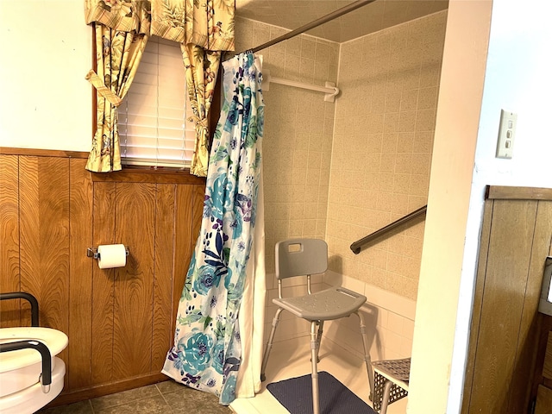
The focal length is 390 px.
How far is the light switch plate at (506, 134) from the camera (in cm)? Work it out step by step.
Edges: (509, 111), (503, 158)
Physical size ≈ 12.5 cm
Apparent size = sqrt((509 - 503)^2 + (158 - 111)^2) = 47 px
Depth = focal length * physical size / apparent size = 390 * 12.5 / 47 = 103.7 cm
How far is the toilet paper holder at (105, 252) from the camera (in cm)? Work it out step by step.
Edges: (86, 253), (129, 253)
Physical size ≈ 21.6 cm
Apparent size = 129 - 86 = 43 px
Depth = focal length * physical size / apparent size = 390 * 21.6 / 43 = 195.9 cm
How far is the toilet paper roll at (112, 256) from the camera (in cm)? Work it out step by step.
Edges: (97, 251), (128, 251)
Physical size ≈ 15.5 cm
Apparent size = 128 - 97 = 31 px
Depth = focal length * physical size / apparent size = 390 * 15.5 / 31 = 195.0 cm
